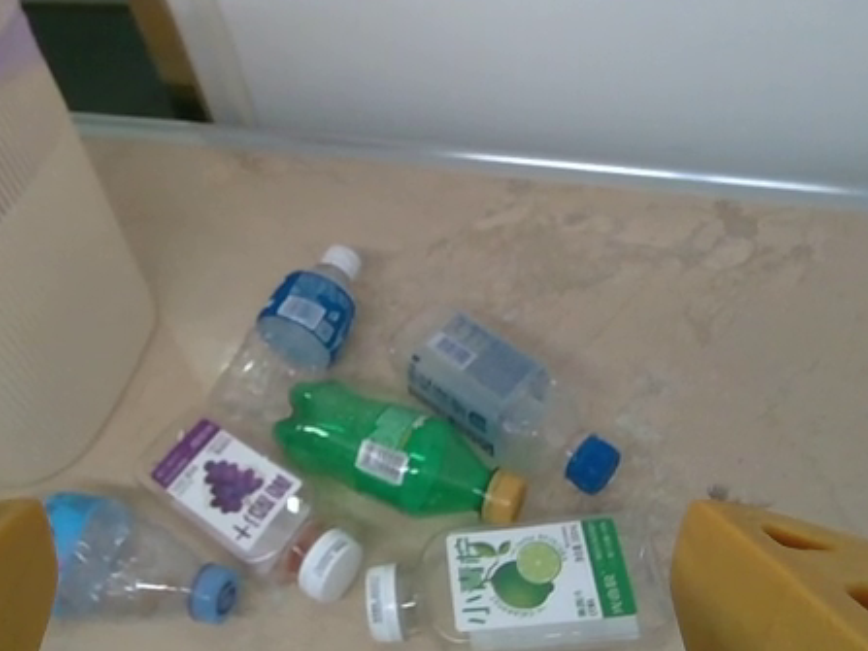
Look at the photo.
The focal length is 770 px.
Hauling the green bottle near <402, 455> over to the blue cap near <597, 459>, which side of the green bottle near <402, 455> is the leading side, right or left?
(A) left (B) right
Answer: B
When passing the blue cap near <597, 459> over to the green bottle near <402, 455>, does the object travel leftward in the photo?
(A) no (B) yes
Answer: B
